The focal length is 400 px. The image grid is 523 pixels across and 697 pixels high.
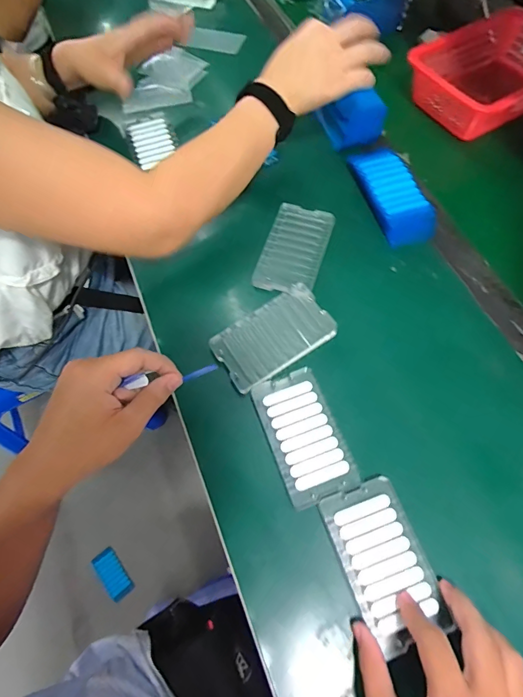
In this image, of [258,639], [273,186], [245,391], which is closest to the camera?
[258,639]

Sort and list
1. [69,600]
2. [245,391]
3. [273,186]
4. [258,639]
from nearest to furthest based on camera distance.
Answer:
[258,639] → [245,391] → [273,186] → [69,600]

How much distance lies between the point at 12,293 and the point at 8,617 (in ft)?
1.12

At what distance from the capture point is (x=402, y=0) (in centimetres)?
65.9

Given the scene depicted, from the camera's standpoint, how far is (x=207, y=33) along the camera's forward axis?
620mm

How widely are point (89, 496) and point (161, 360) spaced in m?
0.84

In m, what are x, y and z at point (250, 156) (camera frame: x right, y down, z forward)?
(-0.012, -0.205, 0.426)

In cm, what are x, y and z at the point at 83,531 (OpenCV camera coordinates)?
(-44.7, 46.0, 100.4)

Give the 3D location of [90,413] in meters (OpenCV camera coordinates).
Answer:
(-0.124, 0.047, 0.290)

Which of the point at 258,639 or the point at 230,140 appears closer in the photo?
the point at 258,639

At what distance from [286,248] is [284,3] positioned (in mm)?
542

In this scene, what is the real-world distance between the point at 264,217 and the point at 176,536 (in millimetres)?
858

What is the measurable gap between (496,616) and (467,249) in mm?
373

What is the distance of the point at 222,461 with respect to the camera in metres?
0.38

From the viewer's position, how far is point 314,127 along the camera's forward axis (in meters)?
0.57

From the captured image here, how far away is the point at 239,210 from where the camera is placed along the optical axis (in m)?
0.55

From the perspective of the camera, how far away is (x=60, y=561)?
3.215 feet

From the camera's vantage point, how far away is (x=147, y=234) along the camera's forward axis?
0.39 m

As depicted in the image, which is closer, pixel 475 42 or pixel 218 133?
pixel 218 133

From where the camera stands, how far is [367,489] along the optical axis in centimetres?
35.6

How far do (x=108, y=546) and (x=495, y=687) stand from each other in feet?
3.20

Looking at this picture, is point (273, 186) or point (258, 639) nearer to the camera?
point (258, 639)

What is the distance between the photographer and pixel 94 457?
31.2 centimetres
